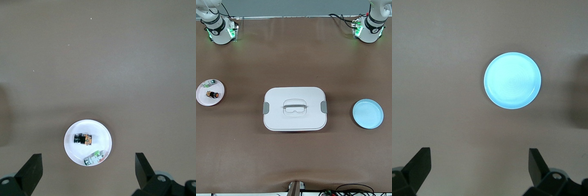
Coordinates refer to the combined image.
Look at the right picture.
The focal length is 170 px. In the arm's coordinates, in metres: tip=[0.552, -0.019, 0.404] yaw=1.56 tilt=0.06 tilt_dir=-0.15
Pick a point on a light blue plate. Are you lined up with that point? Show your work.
Light blue plate: pixel (512, 80)
Where the gripper would land: (488, 95)
Offset right in the picture ≈ 0.082 m
Offset up in the picture ≈ 0.048 m
Picture right, in the arm's axes = (cos(yaw), sin(yaw)) = (cos(1.56), sin(1.56)) = (0.011, 1.000)
Picture up, in the arm's axes = (-sin(yaw), cos(yaw)) = (-1.000, 0.011)
Move = offset right × picture right + offset up × picture up = 0.082 × (0.011, 1.000) + 0.048 × (-1.000, 0.011) = (-0.047, 0.083) m
Target = tip + move = (0.552, -0.019) + (-0.047, 0.083) = (0.505, 0.064) m
Distance to move = √((-0.047)² + 0.083²) = 0.095 m
Lined up (within 0.02 m)? 0.095 ≥ 0.02, so no
